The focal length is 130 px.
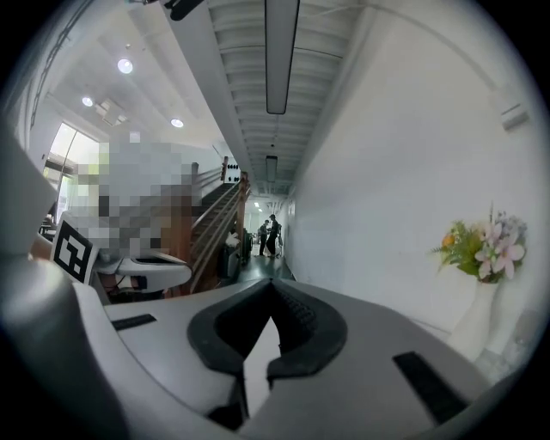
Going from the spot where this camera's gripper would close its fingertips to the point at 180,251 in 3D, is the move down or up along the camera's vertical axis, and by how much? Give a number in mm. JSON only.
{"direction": "down", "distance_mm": 205}

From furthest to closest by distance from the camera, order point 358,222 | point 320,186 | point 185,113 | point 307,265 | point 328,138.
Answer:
point 185,113 → point 307,265 → point 320,186 → point 328,138 → point 358,222

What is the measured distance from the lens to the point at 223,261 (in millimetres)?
2103

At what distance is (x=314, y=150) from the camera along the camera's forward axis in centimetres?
179.5

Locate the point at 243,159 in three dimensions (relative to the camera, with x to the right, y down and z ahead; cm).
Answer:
(-64.4, -122.0, 262.4)

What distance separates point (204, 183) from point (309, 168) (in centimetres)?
330.5

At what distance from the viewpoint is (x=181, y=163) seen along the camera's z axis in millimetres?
2663

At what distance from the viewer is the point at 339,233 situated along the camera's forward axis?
3.291 feet

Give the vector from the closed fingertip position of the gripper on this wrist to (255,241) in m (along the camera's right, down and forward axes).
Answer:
(-0.663, 0.908, 4.647)

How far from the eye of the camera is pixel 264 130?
192.2 cm

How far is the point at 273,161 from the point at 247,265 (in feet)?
8.93

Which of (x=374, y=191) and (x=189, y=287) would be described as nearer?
(x=374, y=191)

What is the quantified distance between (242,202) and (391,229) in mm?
2914

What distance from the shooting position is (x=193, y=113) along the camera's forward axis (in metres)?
3.51

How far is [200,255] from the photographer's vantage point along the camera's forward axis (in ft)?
4.29

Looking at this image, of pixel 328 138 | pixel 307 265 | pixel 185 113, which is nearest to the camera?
pixel 328 138

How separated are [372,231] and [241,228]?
2.66 metres

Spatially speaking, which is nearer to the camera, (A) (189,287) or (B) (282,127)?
(A) (189,287)

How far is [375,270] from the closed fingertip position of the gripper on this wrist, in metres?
0.74

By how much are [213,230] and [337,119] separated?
1.96 metres

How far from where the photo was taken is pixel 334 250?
1.05m

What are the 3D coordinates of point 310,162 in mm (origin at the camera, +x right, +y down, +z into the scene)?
(594, -856, 1957)

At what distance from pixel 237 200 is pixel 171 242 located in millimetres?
2230

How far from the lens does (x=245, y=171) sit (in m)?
3.19

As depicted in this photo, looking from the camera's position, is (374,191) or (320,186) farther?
(320,186)

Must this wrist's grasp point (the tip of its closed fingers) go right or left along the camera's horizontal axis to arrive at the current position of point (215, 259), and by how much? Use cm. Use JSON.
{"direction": "left", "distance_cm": 92.6}

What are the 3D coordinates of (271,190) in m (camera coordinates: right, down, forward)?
(-0.087, -0.893, 4.429)
